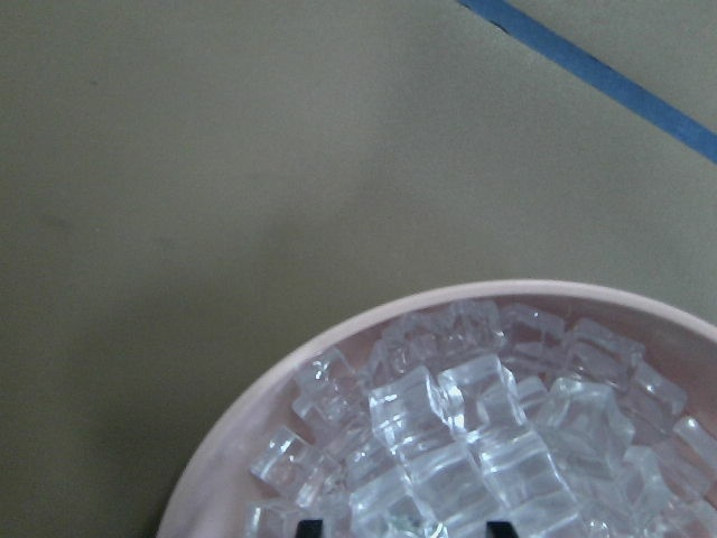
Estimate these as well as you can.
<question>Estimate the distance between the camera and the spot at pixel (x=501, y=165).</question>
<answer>8.7 inches</answer>
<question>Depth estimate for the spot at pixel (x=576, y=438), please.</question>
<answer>6.8 inches</answer>
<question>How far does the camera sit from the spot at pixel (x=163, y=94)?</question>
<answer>8.6 inches</answer>
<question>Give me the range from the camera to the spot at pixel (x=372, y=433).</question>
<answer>7.0 inches</answer>
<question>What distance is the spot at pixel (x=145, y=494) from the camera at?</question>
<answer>9.4 inches</answer>
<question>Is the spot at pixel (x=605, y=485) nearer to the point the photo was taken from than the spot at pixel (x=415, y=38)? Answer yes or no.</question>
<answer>yes</answer>
